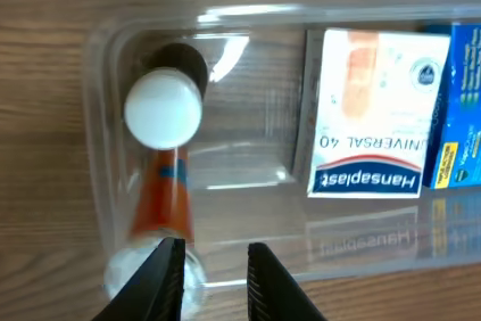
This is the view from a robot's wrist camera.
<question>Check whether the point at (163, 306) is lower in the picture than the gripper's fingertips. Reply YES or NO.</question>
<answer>YES</answer>
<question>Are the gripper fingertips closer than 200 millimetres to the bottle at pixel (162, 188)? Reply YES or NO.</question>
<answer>YES</answer>
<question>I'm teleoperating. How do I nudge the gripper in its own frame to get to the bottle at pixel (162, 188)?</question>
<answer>left: 26 millimetres, down: 38 millimetres, forward: 83 millimetres</answer>
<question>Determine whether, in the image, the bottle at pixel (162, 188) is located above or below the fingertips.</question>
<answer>above</answer>
